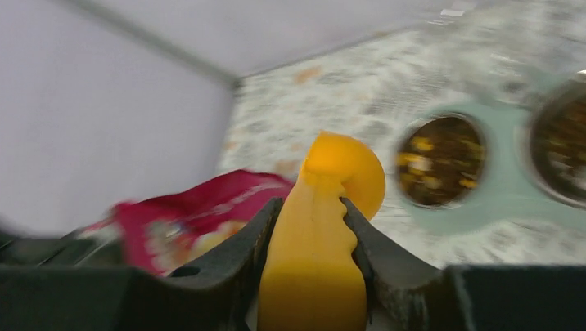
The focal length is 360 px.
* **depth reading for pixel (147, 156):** 879 mm.
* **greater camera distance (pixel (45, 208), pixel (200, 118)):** Pixel (200, 118).
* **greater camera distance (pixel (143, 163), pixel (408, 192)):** Pixel (143, 163).
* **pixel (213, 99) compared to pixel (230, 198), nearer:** Pixel (230, 198).
